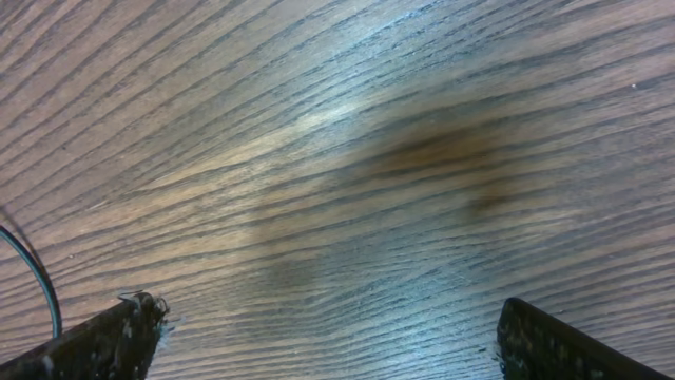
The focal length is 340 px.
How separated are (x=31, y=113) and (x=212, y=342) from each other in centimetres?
14.3

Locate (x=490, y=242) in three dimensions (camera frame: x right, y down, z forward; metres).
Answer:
(0.060, 0.021, 0.131)

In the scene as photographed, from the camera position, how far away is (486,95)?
0.120 meters

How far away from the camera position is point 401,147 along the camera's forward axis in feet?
0.428

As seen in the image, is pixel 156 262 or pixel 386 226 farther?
pixel 156 262

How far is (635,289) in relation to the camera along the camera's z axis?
124mm

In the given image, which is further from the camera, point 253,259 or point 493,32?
point 253,259

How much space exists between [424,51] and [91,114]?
15.0 cm

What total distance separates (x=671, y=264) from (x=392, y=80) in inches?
4.63

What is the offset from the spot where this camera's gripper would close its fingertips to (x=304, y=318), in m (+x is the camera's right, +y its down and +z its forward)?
(-0.014, 0.025, 0.062)

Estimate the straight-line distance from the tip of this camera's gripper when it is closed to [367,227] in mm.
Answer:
51

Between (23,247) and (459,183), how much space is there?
0.739ft

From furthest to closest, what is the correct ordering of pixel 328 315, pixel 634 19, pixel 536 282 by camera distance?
pixel 328 315
pixel 536 282
pixel 634 19

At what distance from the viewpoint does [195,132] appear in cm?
14.8

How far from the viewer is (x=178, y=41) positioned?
14.0cm

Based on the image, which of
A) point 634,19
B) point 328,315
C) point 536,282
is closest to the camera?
point 634,19

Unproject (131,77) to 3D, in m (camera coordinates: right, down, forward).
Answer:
(-0.089, -0.048, 0.148)

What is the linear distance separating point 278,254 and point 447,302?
74 mm

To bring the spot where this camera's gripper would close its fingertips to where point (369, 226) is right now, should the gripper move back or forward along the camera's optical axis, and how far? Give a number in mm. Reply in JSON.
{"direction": "forward", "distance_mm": 45}

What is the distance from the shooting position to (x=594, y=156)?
0.117 metres

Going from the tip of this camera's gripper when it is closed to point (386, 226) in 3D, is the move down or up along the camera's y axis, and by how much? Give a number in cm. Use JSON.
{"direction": "up", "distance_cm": 2.0}

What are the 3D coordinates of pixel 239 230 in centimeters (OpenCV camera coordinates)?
(-4.2, 1.9, 15.4)

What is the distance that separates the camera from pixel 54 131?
0.536 ft

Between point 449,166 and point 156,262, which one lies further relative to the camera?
point 156,262

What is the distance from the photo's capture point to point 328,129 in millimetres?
135

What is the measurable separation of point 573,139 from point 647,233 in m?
0.042

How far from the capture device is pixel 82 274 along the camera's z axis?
0.180 metres
